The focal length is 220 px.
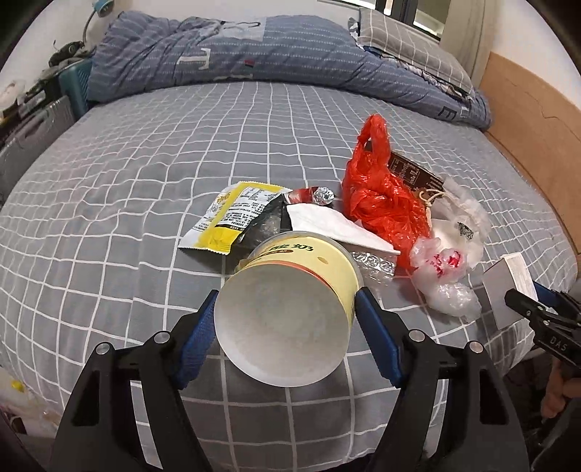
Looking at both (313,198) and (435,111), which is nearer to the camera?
(313,198)

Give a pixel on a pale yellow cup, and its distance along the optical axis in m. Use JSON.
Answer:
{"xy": [286, 305], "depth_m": 0.089}

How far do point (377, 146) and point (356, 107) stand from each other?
0.53 metres

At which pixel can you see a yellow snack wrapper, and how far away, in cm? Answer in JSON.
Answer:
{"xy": [232, 214], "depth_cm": 19.6}

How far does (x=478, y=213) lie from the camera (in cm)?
21.1

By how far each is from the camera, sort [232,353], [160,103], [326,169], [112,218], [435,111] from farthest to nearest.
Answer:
1. [435,111]
2. [160,103]
3. [326,169]
4. [112,218]
5. [232,353]

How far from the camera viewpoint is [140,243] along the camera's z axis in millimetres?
204

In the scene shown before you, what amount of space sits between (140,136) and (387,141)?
1.539ft

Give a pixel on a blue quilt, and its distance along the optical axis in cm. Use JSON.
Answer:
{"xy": [254, 54], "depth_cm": 57.9}

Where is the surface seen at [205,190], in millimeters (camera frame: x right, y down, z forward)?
(-104, -61, 267)

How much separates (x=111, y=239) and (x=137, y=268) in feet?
0.21

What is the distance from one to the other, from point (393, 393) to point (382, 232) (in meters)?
0.15

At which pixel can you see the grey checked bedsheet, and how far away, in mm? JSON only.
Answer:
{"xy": [145, 145], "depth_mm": 341}

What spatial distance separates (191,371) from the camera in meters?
0.06

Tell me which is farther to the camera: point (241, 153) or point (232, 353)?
point (241, 153)

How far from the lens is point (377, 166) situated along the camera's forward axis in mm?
212

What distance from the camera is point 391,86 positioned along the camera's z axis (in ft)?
2.21

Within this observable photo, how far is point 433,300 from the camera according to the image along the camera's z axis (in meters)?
0.18

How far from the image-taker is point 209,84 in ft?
2.16

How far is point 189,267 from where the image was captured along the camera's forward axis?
0.640 feet

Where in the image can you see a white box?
[497, 285]

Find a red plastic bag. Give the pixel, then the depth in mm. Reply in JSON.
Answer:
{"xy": [381, 196], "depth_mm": 218}

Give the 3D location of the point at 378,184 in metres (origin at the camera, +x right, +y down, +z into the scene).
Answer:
(0.095, -0.057, 0.215)
